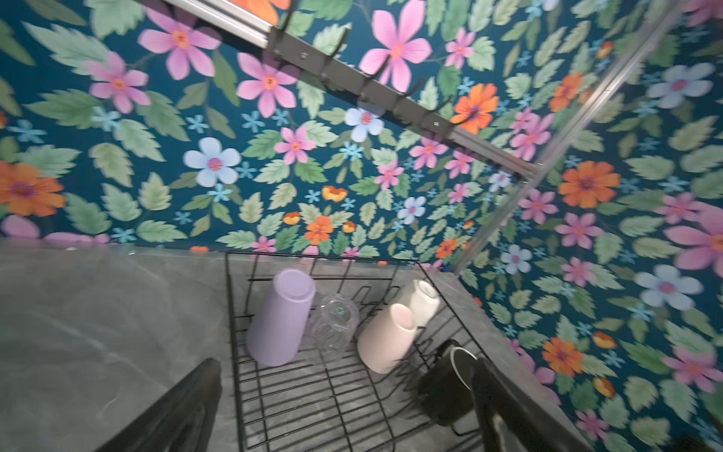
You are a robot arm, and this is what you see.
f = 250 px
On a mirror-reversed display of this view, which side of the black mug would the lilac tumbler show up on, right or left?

right

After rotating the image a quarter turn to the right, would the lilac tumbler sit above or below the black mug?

above

